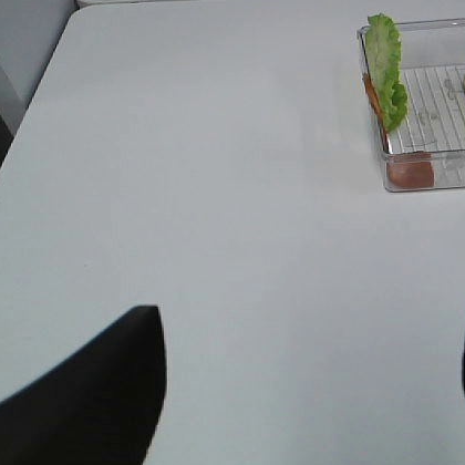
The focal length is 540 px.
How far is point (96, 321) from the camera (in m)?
0.398
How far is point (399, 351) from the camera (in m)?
0.376
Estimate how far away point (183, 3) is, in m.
0.684
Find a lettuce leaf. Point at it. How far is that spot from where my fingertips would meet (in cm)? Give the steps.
Where the fingertips would meet: pixel (312, 340), depth ≈ 12.1 cm
Lettuce leaf: pixel (382, 39), depth ≈ 49.4 cm
Ahead = object depth − fingertip depth = 49.4 − 12.1 = 37.3 cm
Right of the fingertips ≈ 6.3 cm
Down from the fingertips ≈ -17.4 cm
Total distance = √(ahead² + right² + down²) = √(37.3² + 6.3² + (-17.4)²) = 41.6 cm
